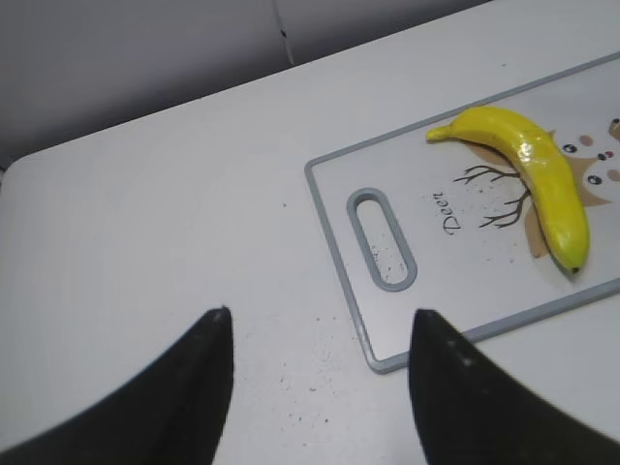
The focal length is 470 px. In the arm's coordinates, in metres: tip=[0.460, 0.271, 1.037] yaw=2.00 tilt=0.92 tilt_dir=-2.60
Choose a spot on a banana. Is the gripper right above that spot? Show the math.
Banana: at (498, 128)
Going straight down, the gripper lands at: (368, 457)
Offset right in the picture ≈ 0.134 m
Offset up in the picture ≈ 0.268 m
Picture right, in the arm's axes = (cos(yaw), sin(yaw)) = (cos(2.00), sin(2.00)) = (-0.416, 0.909)
Picture up, in the arm's axes = (-sin(yaw), cos(yaw)) = (-0.909, -0.416)
Move = offset right · picture right + offset up · picture up = 0.134 · (-0.416, 0.909) + 0.268 · (-0.909, -0.416) = (-0.299, 0.010) m
Goal = tip + move = (0.460, 0.271) + (-0.299, 0.010) = (0.161, 0.281) m
Distance to move = √((-0.299)² + 0.010²) = 0.299 m
Lined up (within 0.02 m)? 0.299 ≥ 0.02, so no
